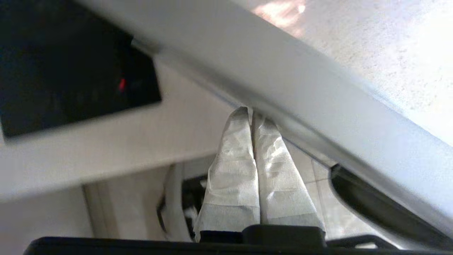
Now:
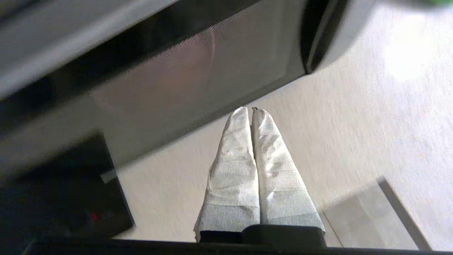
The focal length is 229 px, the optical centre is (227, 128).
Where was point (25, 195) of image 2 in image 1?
[52, 44]
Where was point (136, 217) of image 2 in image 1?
[164, 90]
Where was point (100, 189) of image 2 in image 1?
[131, 54]
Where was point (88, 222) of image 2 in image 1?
[115, 84]
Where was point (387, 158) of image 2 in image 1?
[419, 87]
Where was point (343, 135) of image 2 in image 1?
[386, 55]
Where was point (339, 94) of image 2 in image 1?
[397, 12]
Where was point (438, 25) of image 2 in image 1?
out of view
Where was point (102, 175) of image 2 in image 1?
[135, 41]
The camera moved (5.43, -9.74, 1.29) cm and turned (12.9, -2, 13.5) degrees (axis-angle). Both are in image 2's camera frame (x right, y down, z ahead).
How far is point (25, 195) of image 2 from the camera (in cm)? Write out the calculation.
Match in image 1: (52, 44)
Lens distortion: small
Without the rotation = (52, 44) rotated by (-12.9, 2, -13.5) degrees = (62, 139)
Shift in y = 139 - 195 = -56 px
Pixels from centre = 139 - 128 = 11 px
Depth = (focal length * move down - pixels from centre * move ahead) / shift = (229 * (-9.74) - 11 * 1.29) / (-56) = (-2230.46 - 14.19) / (-56) = -2244.65 / (-56) = 40.1 cm
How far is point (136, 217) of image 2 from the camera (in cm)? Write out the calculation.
Match in image 1: (164, 90)
Lens distortion: small
Without the rotation = (164, 90) rotated by (-12.9, 2, -13.5) degrees = (172, 156)
Shift in y = 156 - 217 = -61 px
Pixels from centre = 156 - 128 = 28 px
Depth = (focal length * move down - pixels from centre * move ahead) / shift = (229 * (-9.74) - 28 * 1.29) / (-61) = (-2230.46 - 36.12) / (-61) = -2266.58 / (-61) = 37.2 cm
